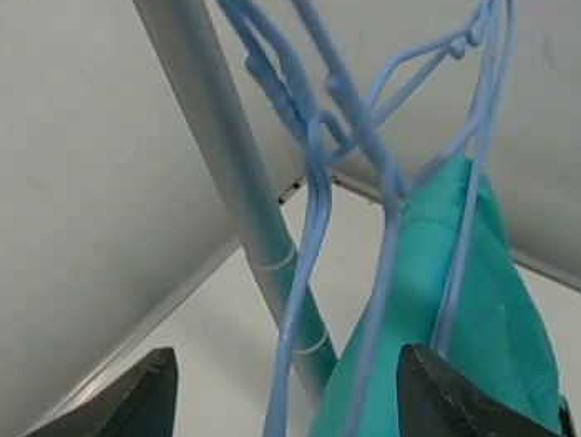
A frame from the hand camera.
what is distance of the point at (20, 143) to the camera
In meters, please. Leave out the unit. 0.637
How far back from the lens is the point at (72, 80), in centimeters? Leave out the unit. 65.3
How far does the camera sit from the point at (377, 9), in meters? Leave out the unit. 0.609
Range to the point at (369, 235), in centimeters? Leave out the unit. 70.5
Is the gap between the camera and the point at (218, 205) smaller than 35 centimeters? No.
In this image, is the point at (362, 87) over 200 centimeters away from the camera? No.
